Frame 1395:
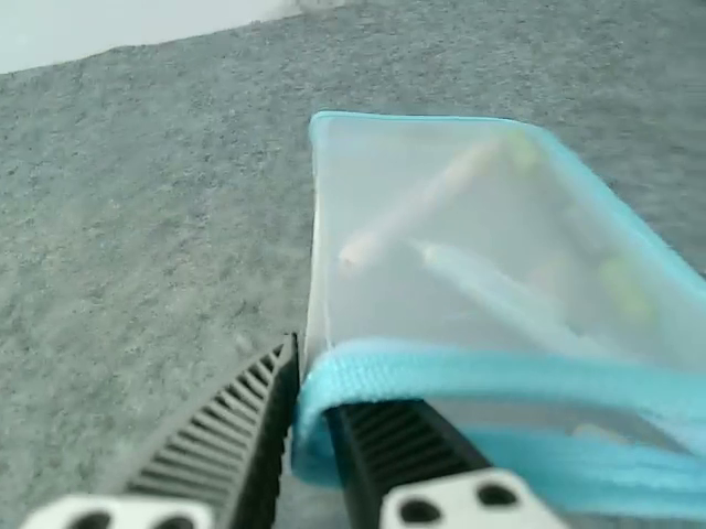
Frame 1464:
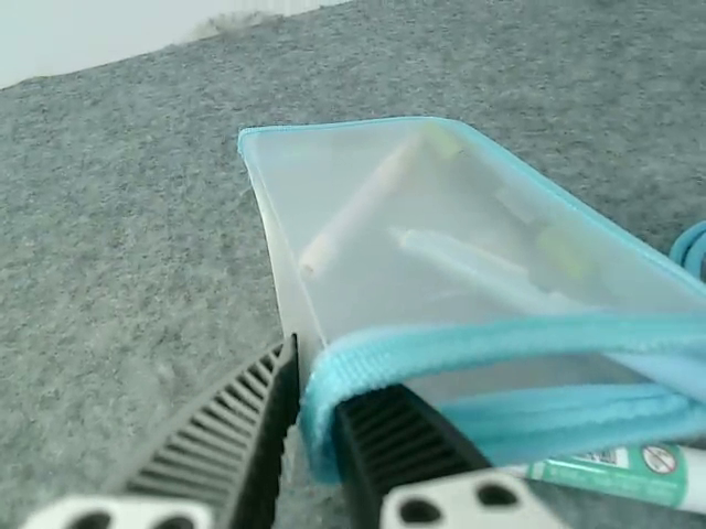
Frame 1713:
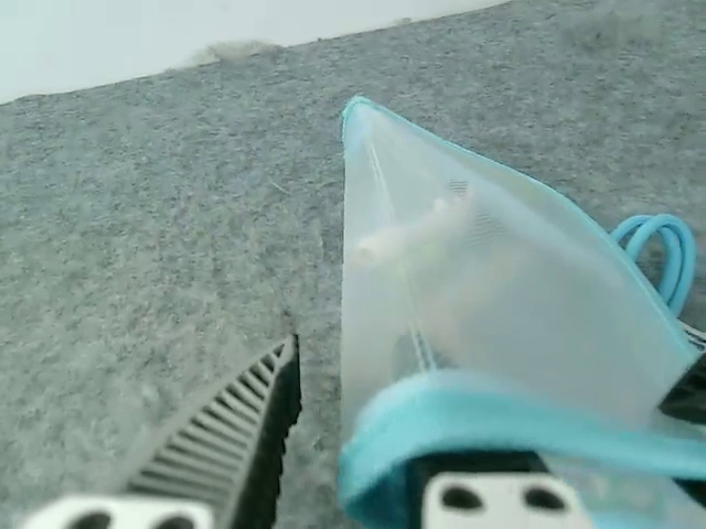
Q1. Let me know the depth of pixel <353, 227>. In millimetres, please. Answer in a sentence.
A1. In this image, the depth of pixel <353, 227> is roughly 250 millimetres.

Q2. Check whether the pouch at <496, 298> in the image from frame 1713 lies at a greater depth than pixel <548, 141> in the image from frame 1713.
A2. no

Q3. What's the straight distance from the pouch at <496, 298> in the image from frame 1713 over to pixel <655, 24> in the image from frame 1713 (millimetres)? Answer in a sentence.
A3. As the crow flies, the pouch at <496, 298> in the image from frame 1713 to pixel <655, 24> in the image from frame 1713 is 300 millimetres.

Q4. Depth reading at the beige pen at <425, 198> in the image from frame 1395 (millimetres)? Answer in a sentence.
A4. The camera sees the beige pen at <425, 198> in the image from frame 1395 at a depth of 232 millimetres.

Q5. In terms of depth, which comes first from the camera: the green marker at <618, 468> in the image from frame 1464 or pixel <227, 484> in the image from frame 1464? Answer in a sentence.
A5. For the green marker at <618, 468> in the image from frame 1464 versus pixel <227, 484> in the image from frame 1464, closer to the camera is pixel <227, 484> in the image from frame 1464.

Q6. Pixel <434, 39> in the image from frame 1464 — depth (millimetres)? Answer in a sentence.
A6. From the lens, pixel <434, 39> in the image from frame 1464 is about 336 millimetres away.

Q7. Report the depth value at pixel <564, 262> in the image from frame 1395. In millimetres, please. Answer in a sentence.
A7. Measured from the camera, pixel <564, 262> in the image from frame 1395 is 208 millimetres away.

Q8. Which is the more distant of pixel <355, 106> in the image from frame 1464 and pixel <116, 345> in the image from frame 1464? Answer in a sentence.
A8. Of pixel <355, 106> in the image from frame 1464 and pixel <116, 345> in the image from frame 1464, the camera is farther from pixel <355, 106> in the image from frame 1464.

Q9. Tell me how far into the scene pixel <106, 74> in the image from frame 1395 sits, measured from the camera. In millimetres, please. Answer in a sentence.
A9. Relative to the camera, pixel <106, 74> in the image from frame 1395 sits at a depth of 340 millimetres.

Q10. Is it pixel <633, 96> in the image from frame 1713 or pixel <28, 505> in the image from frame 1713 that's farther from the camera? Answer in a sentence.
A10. In terms of distance to the camera, between pixel <633, 96> in the image from frame 1713 and pixel <28, 505> in the image from frame 1713 the larger belongs to pixel <633, 96> in the image from frame 1713.

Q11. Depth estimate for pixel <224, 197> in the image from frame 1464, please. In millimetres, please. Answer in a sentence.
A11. Relative to the camera, pixel <224, 197> in the image from frame 1464 sits at a depth of 265 millimetres.

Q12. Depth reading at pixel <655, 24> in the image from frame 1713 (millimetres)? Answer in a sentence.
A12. Pixel <655, 24> in the image from frame 1713 appears at a camera distance of 373 millimetres.

